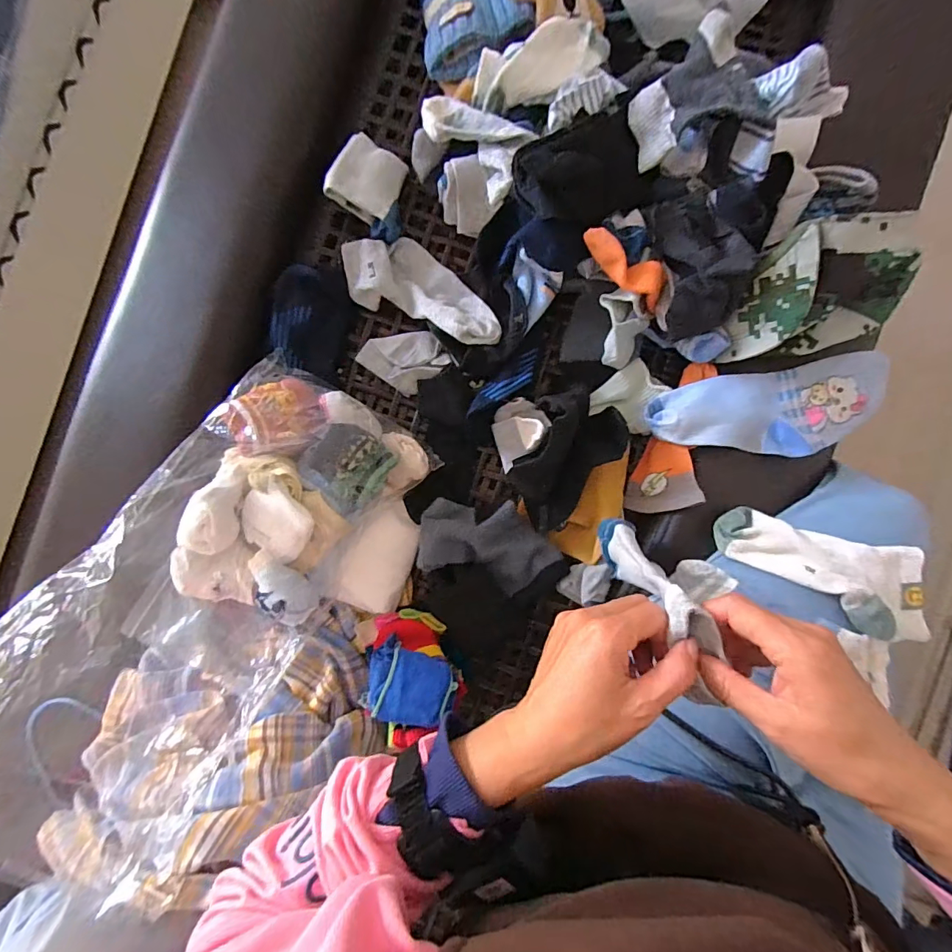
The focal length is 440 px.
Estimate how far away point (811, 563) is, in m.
0.355
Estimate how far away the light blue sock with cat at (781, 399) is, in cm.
44.0
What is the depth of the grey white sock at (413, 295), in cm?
50.1
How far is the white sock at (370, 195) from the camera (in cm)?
50.0
